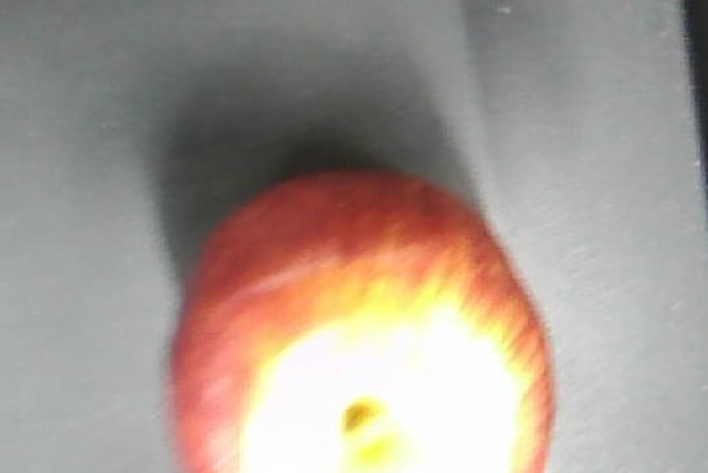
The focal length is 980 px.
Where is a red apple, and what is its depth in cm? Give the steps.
Pixel: (362, 377)
Endpoints: (173, 381), (552, 381)
Apparent span = 552 - 173 = 379 px
True span: about 6.8 cm
Depth = focal length * true span / apparent span = 980 * 6.8 / 379 = 17.6 cm
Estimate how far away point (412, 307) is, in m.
0.16
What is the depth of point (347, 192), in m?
0.18
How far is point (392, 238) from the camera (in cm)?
16.9
